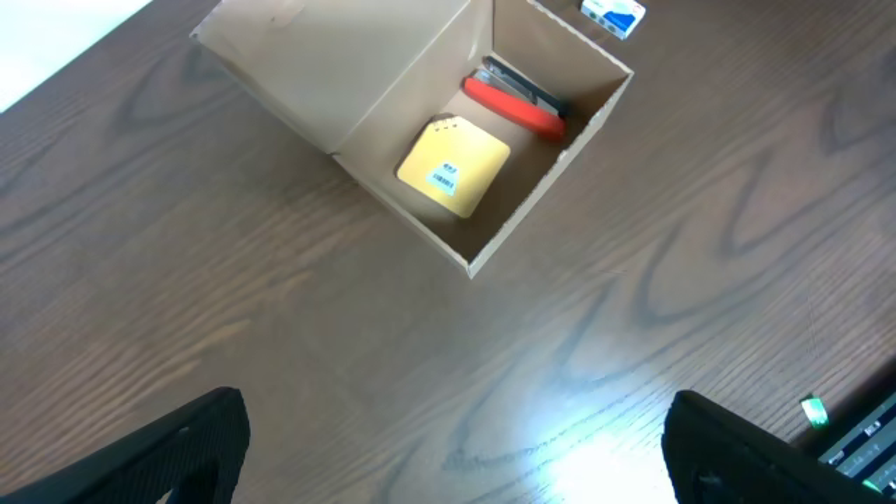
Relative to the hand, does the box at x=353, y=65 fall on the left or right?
Left, judging by the image.

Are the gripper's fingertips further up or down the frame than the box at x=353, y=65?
In the frame, the gripper's fingertips appear further down.

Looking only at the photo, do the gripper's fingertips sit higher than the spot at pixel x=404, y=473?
Yes.

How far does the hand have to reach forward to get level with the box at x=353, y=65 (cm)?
31.4cm ahead.

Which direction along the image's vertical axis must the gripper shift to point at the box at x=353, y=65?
Up, in the camera frame.

